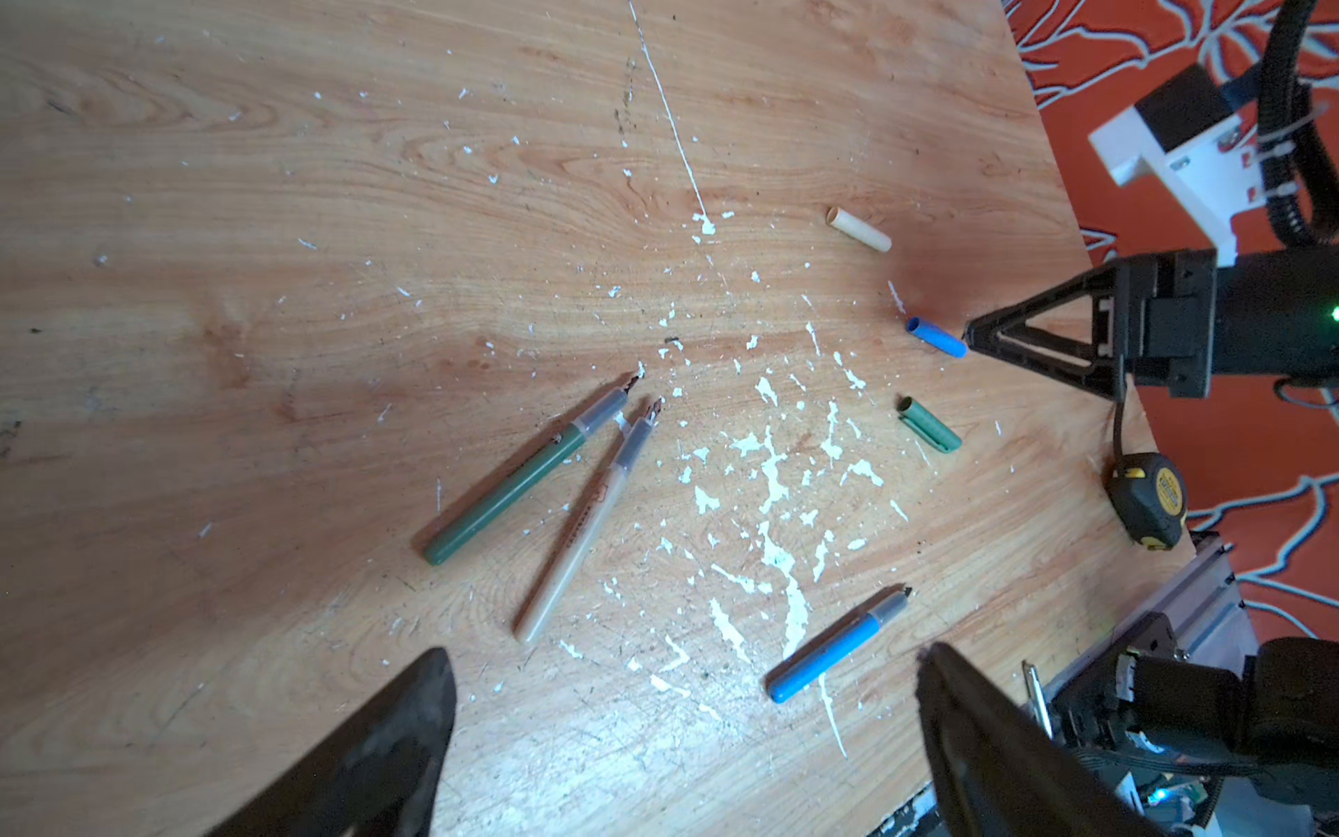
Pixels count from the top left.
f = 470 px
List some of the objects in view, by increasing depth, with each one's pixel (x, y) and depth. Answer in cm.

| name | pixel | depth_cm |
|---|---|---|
| green marker | [562, 446] | 22.3 |
| blue marker | [794, 674] | 25.1 |
| blue marker | [926, 331] | 36.9 |
| black tape measure | [1146, 491] | 43.2 |

